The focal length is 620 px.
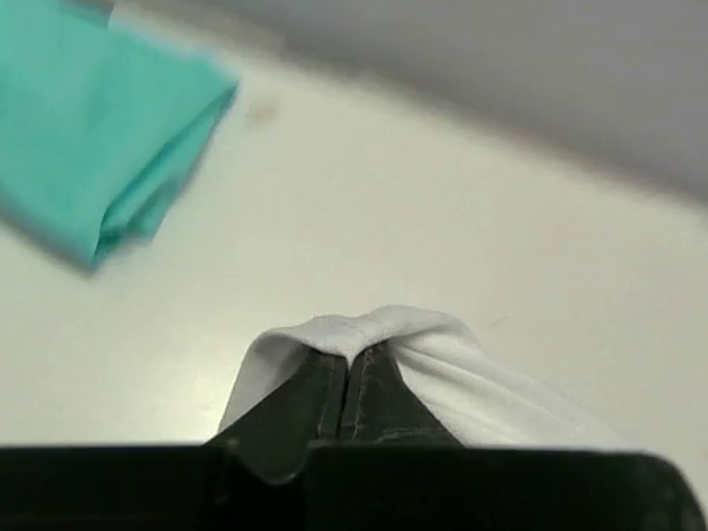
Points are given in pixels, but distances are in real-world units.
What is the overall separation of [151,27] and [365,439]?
1.813 ft

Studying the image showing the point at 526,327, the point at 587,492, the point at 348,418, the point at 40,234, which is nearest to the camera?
the point at 587,492

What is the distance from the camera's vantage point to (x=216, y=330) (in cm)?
44.3

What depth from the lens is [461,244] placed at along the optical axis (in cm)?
51.1

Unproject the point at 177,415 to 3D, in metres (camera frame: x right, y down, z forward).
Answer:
(-0.118, 0.100, 0.415)

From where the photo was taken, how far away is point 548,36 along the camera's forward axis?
0.484 metres

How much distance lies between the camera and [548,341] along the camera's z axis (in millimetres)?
489

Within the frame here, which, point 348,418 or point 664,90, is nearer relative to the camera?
point 348,418

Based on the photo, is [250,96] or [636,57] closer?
[636,57]

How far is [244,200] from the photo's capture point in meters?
0.489

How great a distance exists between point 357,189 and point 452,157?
9.5 cm

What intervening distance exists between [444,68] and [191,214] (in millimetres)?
254

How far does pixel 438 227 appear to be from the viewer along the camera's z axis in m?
0.513

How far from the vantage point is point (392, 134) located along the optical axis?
0.542 m

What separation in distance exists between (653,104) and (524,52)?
0.118 m

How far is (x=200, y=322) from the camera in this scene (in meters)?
0.444

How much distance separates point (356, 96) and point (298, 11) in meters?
0.087

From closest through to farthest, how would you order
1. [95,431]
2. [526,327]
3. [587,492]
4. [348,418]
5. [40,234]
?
[587,492] < [348,418] < [95,431] < [40,234] < [526,327]

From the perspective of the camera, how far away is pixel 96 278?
1.452ft

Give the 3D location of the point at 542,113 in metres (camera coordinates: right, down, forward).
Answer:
(0.171, -0.138, 0.556)

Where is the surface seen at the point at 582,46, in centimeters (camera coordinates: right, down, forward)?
(18.1, -17.3, 48.1)

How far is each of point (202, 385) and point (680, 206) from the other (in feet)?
1.515
